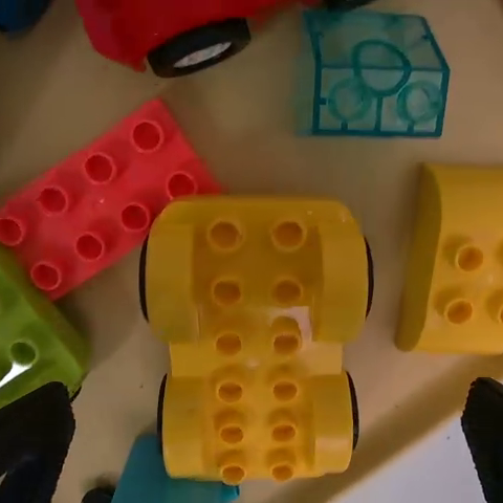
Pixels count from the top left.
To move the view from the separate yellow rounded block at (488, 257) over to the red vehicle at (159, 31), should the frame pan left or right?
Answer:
Left
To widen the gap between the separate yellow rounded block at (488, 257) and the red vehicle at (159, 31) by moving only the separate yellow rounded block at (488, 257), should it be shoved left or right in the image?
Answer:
Right
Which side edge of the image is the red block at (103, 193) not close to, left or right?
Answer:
Right
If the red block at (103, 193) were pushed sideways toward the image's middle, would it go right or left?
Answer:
Right
